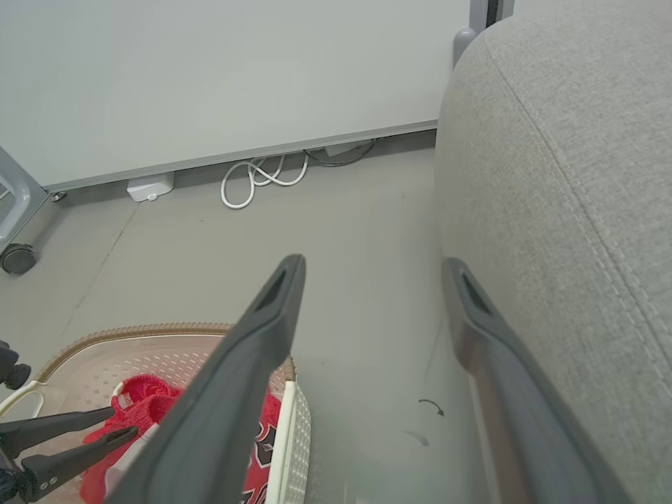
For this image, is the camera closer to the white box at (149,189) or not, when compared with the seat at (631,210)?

no

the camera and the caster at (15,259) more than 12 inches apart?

yes

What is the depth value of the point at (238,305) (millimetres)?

The depth is 580 millimetres.

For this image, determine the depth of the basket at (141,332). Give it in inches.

Around 15 inches.

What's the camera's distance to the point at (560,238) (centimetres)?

16 centimetres, roughly.

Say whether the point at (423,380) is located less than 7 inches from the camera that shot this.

no

